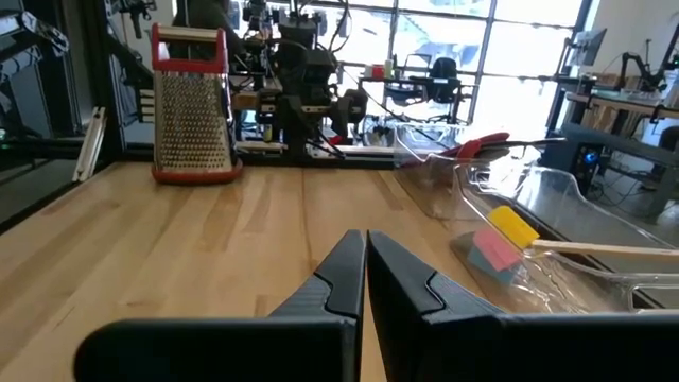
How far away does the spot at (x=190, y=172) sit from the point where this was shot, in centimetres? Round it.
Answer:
That's 59 cm.
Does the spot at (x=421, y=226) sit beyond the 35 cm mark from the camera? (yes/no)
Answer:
yes
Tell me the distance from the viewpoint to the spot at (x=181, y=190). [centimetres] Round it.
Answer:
58 cm, roughly.
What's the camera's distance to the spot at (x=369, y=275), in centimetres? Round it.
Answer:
About 10 cm from the camera.
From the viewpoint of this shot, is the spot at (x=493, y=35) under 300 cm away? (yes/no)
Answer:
no
